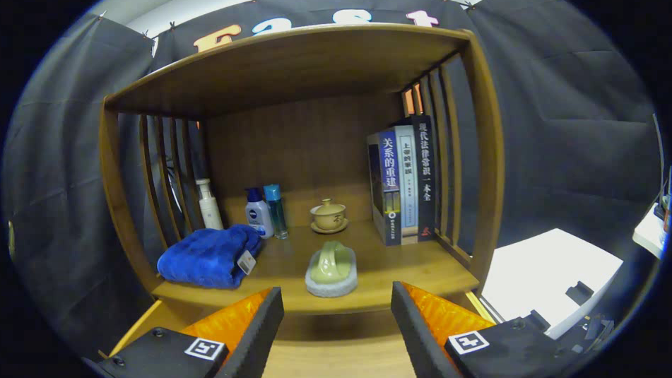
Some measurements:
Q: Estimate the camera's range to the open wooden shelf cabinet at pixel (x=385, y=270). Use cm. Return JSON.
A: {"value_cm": 35.6}
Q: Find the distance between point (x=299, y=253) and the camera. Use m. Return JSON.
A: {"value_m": 0.464}
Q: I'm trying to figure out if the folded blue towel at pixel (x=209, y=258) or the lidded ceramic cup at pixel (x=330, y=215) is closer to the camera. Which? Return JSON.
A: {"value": "folded blue towel"}
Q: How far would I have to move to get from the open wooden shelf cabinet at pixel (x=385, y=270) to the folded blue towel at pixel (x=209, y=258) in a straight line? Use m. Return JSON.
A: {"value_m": 0.300}
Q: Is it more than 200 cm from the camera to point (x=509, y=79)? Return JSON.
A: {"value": false}
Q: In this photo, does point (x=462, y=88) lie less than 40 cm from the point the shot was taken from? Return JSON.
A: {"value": false}
